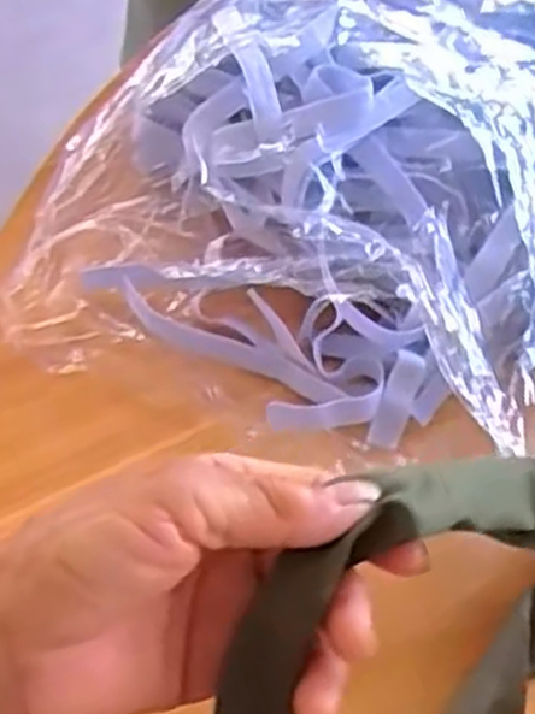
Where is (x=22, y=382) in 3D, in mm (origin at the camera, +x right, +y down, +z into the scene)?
(-102, 10, 401)

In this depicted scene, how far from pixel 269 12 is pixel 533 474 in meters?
0.251

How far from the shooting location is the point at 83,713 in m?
0.268

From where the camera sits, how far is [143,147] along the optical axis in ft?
1.435

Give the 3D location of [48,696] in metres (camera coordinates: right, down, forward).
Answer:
(-0.058, 0.090, 0.262)

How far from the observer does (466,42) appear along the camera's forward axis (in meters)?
0.433

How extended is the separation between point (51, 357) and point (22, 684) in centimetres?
17.4

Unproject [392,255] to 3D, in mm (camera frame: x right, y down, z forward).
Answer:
(44, -36, 341)

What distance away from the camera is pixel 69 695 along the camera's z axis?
26.4 centimetres

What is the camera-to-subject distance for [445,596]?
0.371 m

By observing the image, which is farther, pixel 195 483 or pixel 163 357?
pixel 163 357

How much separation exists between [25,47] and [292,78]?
5.619ft

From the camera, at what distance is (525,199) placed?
37.3cm

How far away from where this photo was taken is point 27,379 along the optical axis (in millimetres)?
402

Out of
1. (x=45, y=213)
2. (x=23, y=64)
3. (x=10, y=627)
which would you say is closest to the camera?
(x=10, y=627)

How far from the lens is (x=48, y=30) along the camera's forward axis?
1958 millimetres

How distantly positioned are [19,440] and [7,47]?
69.30 inches

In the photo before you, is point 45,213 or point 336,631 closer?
point 336,631

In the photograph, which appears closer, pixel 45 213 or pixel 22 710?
pixel 22 710

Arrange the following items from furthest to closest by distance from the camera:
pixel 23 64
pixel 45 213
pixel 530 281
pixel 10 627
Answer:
pixel 23 64 → pixel 45 213 → pixel 530 281 → pixel 10 627

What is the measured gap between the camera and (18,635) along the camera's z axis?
0.828ft

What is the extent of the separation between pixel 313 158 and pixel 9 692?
0.767 ft

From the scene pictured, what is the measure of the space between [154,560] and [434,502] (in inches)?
3.18
